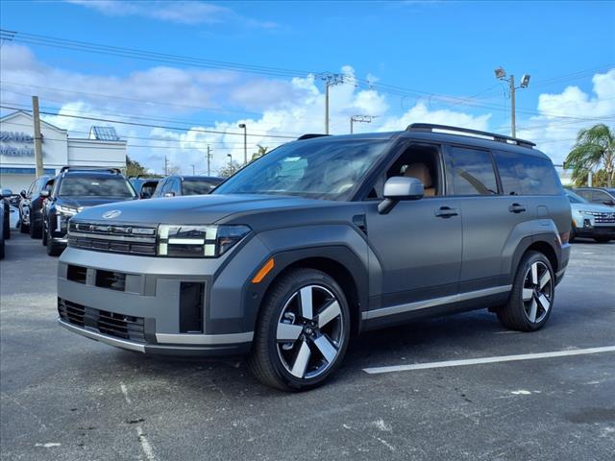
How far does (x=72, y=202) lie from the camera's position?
11.4m

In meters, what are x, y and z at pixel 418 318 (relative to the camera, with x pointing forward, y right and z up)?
(4.70, 0.90, -0.72)

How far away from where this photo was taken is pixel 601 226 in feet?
55.4

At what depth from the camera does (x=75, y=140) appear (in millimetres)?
47250

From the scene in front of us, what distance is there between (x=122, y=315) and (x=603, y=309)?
5893 mm

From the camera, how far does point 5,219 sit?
14.4m

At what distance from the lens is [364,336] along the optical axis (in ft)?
18.3

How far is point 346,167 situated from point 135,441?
2.53m

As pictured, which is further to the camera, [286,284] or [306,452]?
[286,284]

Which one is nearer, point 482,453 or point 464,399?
point 482,453

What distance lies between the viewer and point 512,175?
5836 millimetres

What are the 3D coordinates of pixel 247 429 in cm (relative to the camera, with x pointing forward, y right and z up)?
(337, -35, -116)

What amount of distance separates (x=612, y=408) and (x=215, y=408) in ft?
8.43

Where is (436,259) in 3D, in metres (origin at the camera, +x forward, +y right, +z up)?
(4.74, 1.06, -0.24)

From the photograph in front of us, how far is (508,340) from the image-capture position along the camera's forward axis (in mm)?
5512

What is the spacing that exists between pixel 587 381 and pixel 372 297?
67.6 inches

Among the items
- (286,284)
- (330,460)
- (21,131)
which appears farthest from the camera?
(21,131)

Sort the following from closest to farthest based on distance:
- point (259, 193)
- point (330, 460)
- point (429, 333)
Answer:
point (330, 460), point (259, 193), point (429, 333)

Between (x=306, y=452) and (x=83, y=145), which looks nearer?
(x=306, y=452)

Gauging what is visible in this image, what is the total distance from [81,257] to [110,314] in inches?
21.0

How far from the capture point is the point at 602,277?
387 inches

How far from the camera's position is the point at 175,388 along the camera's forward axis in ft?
13.3

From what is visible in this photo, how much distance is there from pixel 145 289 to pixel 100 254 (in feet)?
1.88
